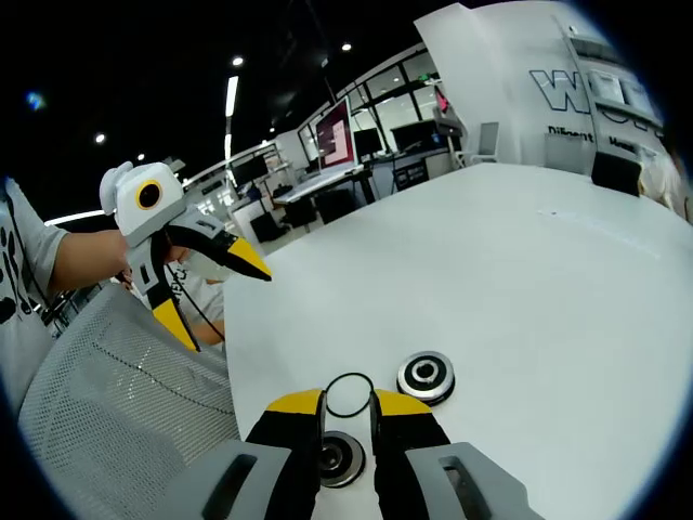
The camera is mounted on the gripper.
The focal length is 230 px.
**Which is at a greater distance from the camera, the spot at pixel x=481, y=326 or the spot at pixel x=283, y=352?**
Between the spot at pixel x=481, y=326 and the spot at pixel x=283, y=352, the greater distance from the camera belongs to the spot at pixel x=283, y=352.

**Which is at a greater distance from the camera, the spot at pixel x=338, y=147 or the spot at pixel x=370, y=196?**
Between the spot at pixel x=338, y=147 and the spot at pixel x=370, y=196, the greater distance from the camera belongs to the spot at pixel x=370, y=196.

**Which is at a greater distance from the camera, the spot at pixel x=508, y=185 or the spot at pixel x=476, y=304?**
Between the spot at pixel x=508, y=185 and the spot at pixel x=476, y=304, the greater distance from the camera belongs to the spot at pixel x=508, y=185.

